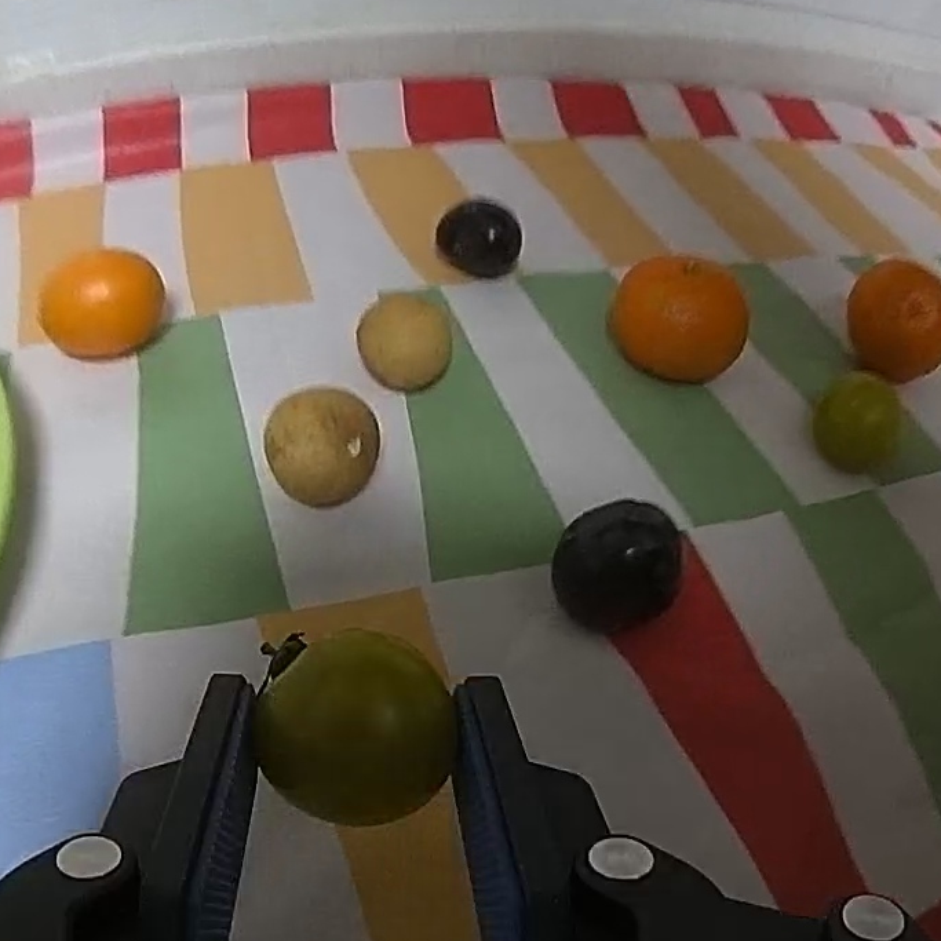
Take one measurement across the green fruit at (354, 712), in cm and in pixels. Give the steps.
Real span ≈ 2.8 cm
Edges: (354, 628), (354, 827)
Apparent span = 827 - 628 = 199 px
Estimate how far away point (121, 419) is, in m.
0.228
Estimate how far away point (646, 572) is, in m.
0.171
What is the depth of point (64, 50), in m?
0.324
